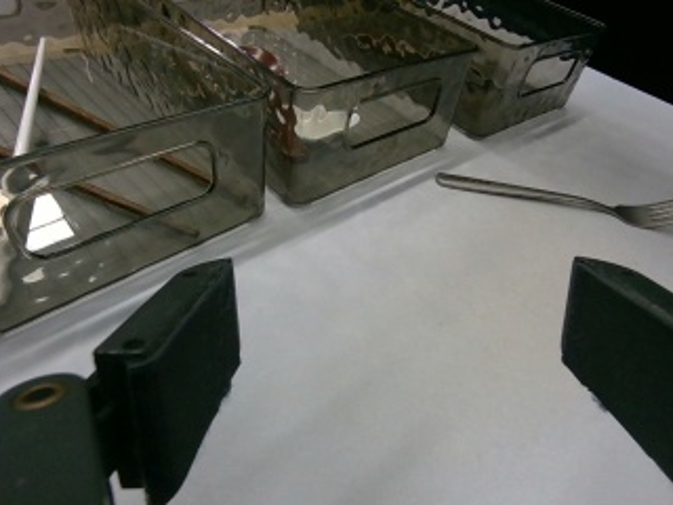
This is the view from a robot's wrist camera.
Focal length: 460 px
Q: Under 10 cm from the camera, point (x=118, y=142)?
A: No
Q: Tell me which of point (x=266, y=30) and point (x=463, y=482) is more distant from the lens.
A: point (x=266, y=30)
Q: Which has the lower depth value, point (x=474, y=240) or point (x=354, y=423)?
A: point (x=354, y=423)
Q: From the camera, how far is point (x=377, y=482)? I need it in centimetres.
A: 17.0
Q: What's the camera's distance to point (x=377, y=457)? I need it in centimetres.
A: 17.7
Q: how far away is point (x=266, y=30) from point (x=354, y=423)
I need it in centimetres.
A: 41.6
